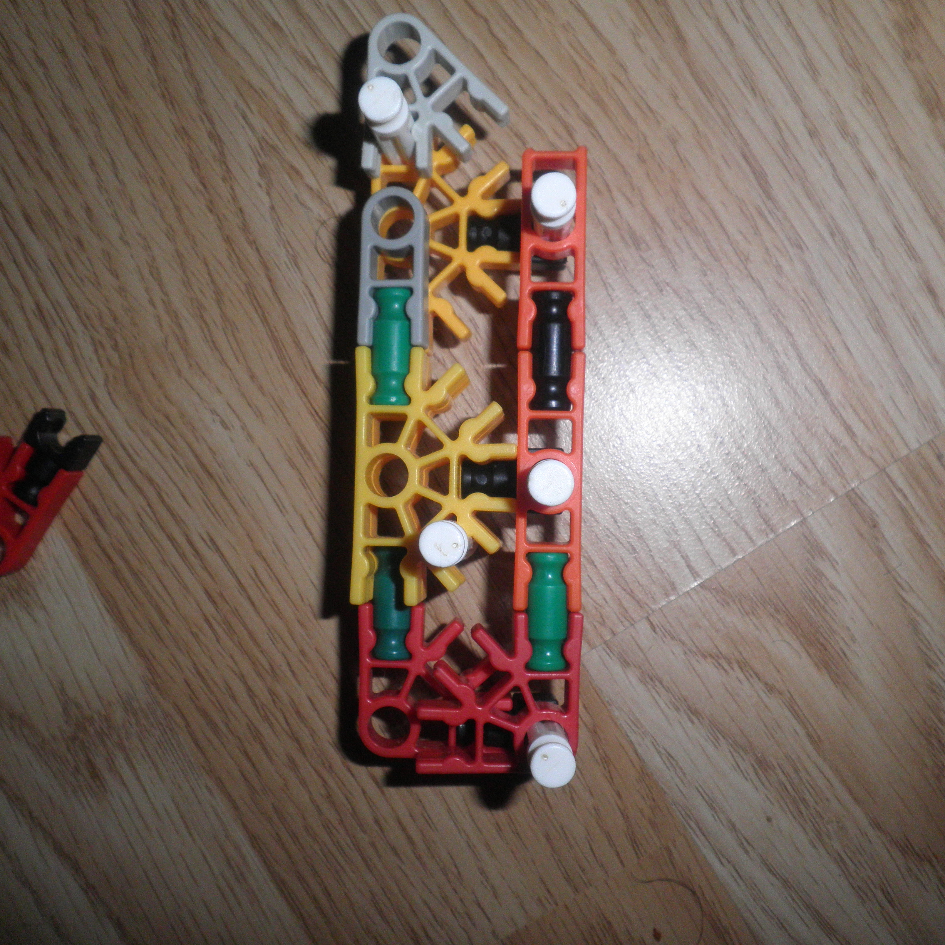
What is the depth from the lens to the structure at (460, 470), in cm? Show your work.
Edge pixels: (430, 29), (420, 773)
Real size across the view ≈ 11.3 cm
Apparent size = √((430 - 420)² + (773 - 29)²) = 744 px
Focal length ≈ 950 px
Depth = focal length × real size / apparent size = 950 × 11.3 / 744 = 14.4 cm
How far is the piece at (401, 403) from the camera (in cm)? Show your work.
Edge pixels: (430, 28), (420, 772)
Real size across the view ≈ 11.3 cm
Apparent size = √((430 - 420)² + (772 - 28)²) = 744 px
Depth = focal length × real size / apparent size = 950 × 11.3 / 744 = 14.4 cm
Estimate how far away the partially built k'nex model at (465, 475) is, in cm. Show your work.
Edge pixels: (421, 24), (421, 771)
Real size across the view ≈ 11.4 cm
Apparent size = 771 - 24 = 747 px
Depth = focal length × real size / apparent size = 950 × 11.4 / 747 = 14.5 cm
